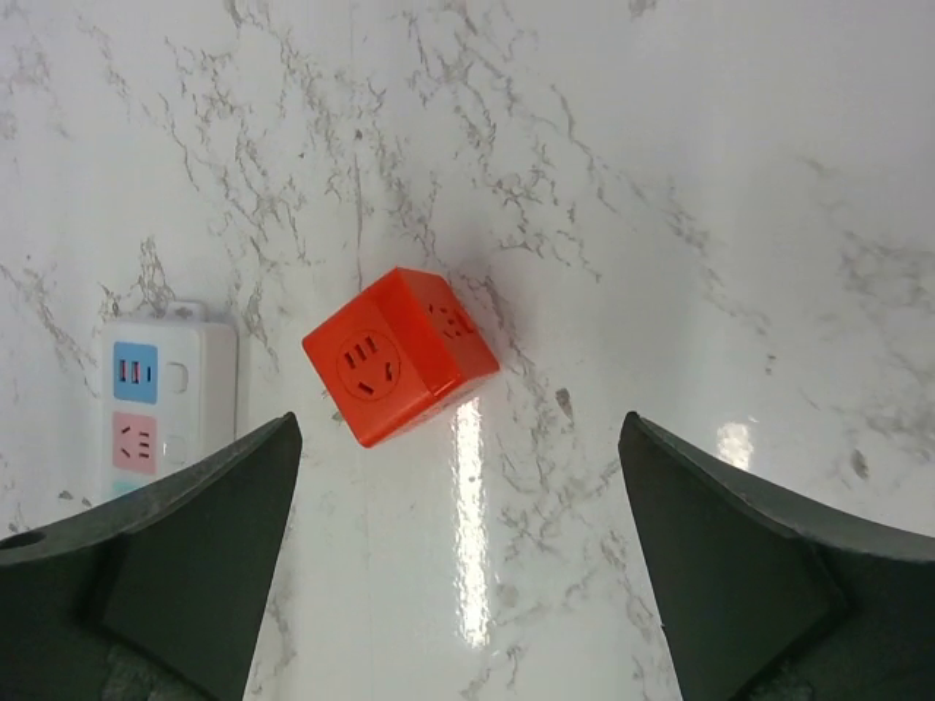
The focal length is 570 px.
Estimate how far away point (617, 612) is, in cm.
27.9
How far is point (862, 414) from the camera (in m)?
0.242
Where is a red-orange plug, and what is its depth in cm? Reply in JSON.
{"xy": [401, 351], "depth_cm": 24.3}
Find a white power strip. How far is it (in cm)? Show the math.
Location: (170, 365)
Endpoints: (102, 400), (233, 401)
Span in the image = √((233 - 102)² + (401 - 400)²) = 131 px
Physical span ≈ 8.0 cm
Distance from the camera = focal length × physical span / span in the image = 570 × 8.0 / 131 = 34.8 cm
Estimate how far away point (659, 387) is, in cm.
26.8
